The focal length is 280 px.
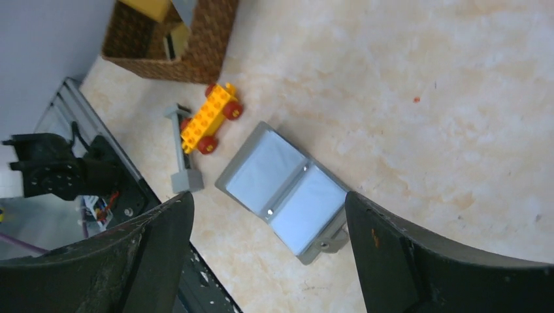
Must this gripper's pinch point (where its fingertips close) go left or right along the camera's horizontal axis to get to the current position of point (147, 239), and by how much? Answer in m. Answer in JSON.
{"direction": "left", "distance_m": 0.039}

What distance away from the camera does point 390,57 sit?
332mm

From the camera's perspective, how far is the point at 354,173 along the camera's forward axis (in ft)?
1.08

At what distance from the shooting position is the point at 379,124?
0.33m

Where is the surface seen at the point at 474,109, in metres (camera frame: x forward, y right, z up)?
(0.287, 0.202, 0.051)

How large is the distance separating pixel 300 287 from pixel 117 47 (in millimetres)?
475

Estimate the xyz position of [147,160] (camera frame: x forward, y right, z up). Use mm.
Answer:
(486, -223, -4)

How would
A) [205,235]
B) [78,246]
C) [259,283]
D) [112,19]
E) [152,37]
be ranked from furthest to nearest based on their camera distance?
[152,37] → [112,19] → [205,235] → [259,283] → [78,246]

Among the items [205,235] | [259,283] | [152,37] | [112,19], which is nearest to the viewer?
[259,283]

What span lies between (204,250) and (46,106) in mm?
556

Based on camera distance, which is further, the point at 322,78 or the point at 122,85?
the point at 122,85

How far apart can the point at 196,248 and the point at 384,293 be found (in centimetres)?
36.5

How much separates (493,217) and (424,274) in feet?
0.85

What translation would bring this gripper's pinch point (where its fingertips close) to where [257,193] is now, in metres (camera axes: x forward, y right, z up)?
(0.202, -0.021, -0.023)

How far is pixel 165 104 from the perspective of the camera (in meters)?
0.49

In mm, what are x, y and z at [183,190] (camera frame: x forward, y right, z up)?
(399, -133, -45)

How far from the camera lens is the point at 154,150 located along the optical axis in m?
0.48

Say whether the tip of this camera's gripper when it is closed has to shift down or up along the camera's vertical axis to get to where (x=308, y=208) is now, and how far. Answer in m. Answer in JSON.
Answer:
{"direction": "down", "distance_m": 0.039}

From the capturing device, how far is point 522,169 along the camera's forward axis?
0.863 feet

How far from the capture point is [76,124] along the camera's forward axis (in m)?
0.58

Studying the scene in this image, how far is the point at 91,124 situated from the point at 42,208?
0.22 metres

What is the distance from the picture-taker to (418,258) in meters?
0.07

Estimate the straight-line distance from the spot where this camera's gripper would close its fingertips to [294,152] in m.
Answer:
0.20

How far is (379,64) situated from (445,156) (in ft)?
0.43

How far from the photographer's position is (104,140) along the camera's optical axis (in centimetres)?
53.2

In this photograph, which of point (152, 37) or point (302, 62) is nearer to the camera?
point (302, 62)

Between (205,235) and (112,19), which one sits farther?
(112,19)
